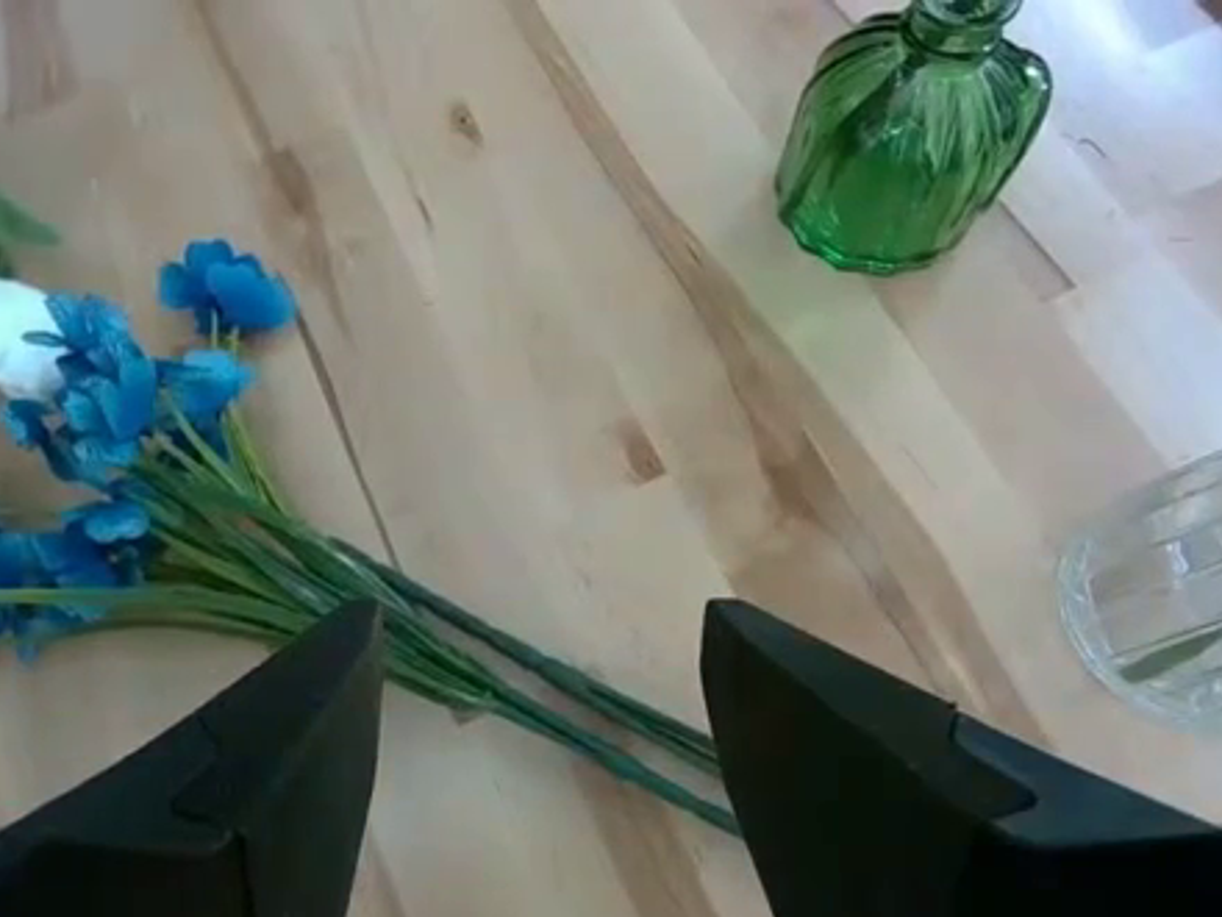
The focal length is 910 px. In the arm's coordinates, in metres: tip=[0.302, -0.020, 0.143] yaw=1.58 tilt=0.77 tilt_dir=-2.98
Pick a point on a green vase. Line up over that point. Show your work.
Green vase: at (923, 101)
Where the gripper would land: (593, 769)
Gap right in the image ≈ 0.098 m
Gap up in the image ≈ 0.166 m
Image right, in the arm's axes = (cos(yaw), sin(yaw)) = (cos(1.58), sin(1.58)) = (-0.009, 1.000)
Image up, in the arm's axes = (-sin(yaw), cos(yaw)) = (-1.000, -0.009)
Move = gap right × image right + gap up × image up = 0.098 × (-0.009, 1.000) + 0.166 × (-1.000, -0.009) = (-0.167, 0.097) m
Goal = tip + move = (0.302, -0.020) + (-0.167, 0.097) = (0.135, 0.077) m
Distance to move = √((-0.167)² + 0.097²) = 0.193 m
Lined up already (within 0.02 m)? 0.193 ≥ 0.02, so no
